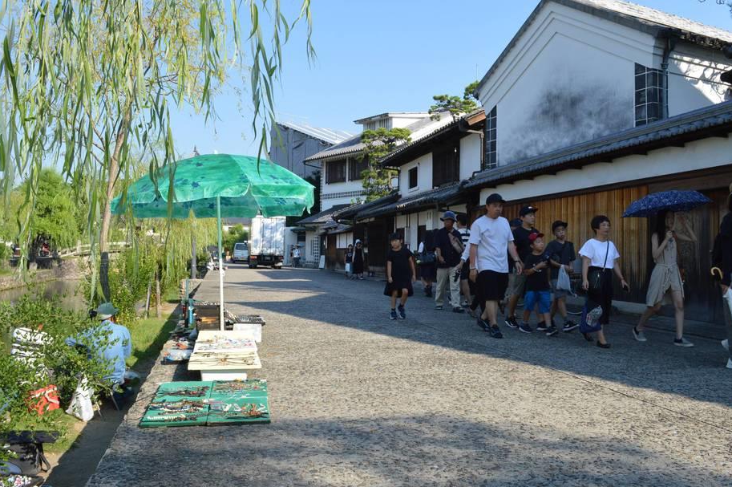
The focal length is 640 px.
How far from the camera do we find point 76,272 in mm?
40324

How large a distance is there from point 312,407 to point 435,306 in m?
8.19

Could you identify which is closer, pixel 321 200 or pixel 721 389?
pixel 721 389

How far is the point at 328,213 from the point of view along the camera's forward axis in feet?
137

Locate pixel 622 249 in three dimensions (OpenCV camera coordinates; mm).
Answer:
(4728, 103, 11726)

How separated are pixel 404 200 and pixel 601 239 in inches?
721

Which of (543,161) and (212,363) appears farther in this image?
(543,161)

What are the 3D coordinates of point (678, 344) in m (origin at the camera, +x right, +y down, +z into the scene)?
(3.85, 1.24, 7.86)

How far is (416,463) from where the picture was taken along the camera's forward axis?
138 inches

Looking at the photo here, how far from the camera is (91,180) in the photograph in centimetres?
316

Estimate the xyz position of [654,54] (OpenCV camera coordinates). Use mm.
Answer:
(5761, -3761, 12638)

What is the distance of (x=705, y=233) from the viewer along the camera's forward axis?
982 centimetres

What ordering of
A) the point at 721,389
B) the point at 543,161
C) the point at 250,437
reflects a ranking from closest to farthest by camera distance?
1. the point at 250,437
2. the point at 721,389
3. the point at 543,161

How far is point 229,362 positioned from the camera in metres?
5.57

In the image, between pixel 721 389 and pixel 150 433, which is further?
pixel 721 389

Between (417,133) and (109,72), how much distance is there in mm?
34767

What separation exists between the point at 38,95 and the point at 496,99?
53.6 feet

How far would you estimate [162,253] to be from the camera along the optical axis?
15377 millimetres

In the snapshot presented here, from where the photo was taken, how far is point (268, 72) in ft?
9.81

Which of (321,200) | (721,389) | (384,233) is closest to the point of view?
(721,389)

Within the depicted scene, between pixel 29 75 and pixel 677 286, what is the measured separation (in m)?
7.01

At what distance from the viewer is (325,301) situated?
14.2m

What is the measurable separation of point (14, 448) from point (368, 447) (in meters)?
2.85
